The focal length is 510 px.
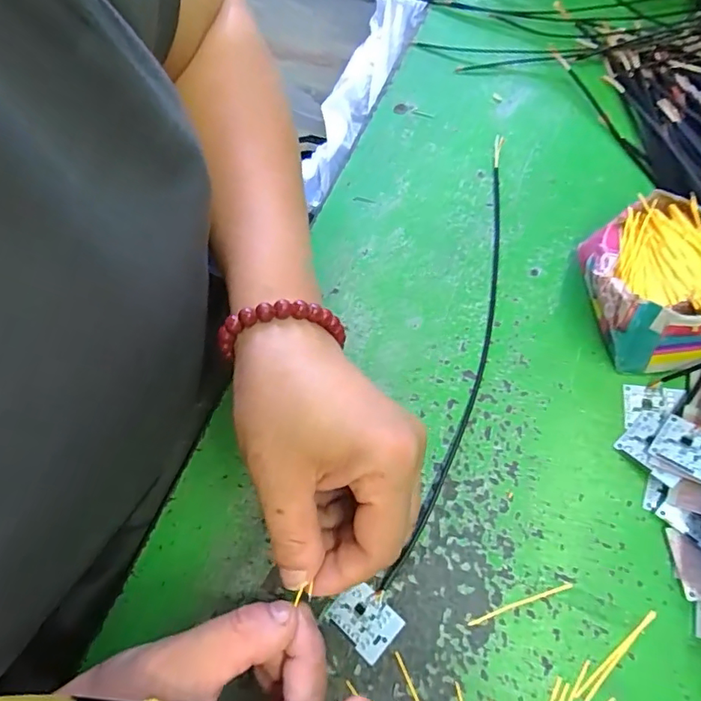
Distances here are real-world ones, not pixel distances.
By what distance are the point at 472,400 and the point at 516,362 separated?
0.033 meters

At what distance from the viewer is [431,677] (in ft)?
0.787

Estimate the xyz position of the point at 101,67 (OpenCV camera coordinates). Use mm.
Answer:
(-79, -90, 163)

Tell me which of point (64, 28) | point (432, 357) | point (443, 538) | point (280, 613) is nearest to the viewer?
point (64, 28)

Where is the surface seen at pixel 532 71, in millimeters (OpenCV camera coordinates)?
(127, -195, 357)

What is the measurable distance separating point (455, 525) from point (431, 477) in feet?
0.086

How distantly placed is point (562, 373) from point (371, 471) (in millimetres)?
145

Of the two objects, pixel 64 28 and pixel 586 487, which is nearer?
pixel 64 28

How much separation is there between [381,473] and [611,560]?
14.0 centimetres

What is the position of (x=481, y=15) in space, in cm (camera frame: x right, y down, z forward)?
(9.7, -24.8, 37.9)

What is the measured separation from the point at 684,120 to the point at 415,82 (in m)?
0.174

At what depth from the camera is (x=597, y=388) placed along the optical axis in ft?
0.918

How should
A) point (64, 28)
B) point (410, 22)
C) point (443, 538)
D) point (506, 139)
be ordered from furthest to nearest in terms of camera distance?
point (410, 22)
point (506, 139)
point (443, 538)
point (64, 28)

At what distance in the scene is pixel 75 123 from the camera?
162 mm

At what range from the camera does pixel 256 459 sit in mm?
203

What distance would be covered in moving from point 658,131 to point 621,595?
0.901 ft

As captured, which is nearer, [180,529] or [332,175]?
[180,529]

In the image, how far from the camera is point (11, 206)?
0.496ft

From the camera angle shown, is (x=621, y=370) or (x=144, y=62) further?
(x=621, y=370)

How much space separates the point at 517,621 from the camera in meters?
0.244

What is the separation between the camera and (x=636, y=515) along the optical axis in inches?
10.08

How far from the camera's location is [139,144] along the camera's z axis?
183 mm

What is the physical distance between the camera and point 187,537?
0.273 meters
